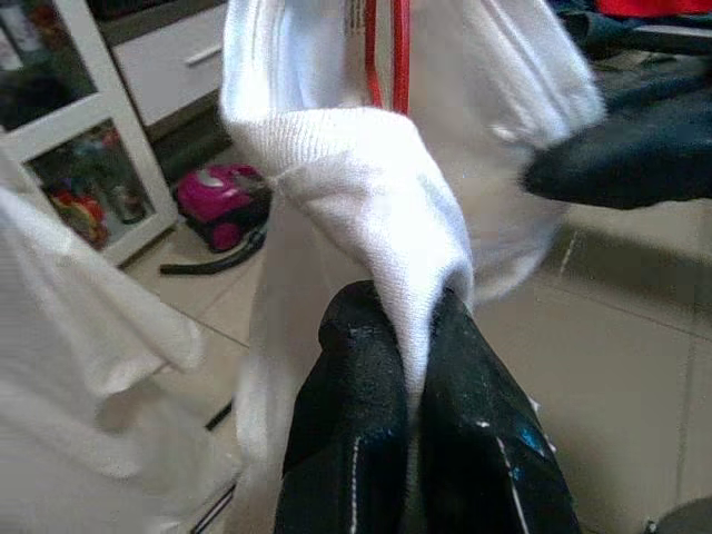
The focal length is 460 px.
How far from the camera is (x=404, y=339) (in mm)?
67

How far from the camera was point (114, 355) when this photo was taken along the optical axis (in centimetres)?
43.7

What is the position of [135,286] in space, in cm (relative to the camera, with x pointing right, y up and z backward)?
(-20.9, -1.3, -42.5)

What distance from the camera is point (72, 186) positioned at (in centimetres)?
111.5

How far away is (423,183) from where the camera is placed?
7.7 centimetres

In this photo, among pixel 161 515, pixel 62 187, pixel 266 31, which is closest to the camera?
pixel 266 31

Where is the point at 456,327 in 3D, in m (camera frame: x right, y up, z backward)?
(0.015, -0.008, -0.068)

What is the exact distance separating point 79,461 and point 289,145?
23.77 inches

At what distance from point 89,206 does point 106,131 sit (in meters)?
0.197

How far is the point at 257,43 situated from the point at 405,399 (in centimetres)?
10.1

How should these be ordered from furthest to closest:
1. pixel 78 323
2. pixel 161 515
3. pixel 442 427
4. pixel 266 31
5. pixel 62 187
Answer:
pixel 62 187 → pixel 161 515 → pixel 78 323 → pixel 266 31 → pixel 442 427

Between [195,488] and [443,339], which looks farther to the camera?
[195,488]

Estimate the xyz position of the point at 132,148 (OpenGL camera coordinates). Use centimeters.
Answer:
(-58.2, 32.1, -116.7)

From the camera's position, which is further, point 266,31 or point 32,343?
point 32,343

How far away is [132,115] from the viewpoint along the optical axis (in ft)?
3.705

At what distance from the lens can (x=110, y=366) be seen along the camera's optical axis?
44.2cm

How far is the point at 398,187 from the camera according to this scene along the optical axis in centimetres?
7.5

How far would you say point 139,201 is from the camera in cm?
128.7

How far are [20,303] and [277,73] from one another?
370 mm

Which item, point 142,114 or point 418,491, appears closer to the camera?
point 418,491

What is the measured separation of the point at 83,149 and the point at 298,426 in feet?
4.144

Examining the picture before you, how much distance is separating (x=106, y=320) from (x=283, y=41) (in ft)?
1.223

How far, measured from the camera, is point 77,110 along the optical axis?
1.012m
